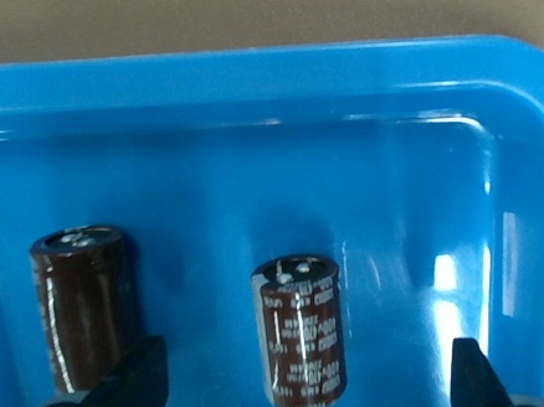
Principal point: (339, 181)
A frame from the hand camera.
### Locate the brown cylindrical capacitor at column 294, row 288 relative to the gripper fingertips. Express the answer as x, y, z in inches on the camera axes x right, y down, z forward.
(-0.1, -1.1, -0.5)

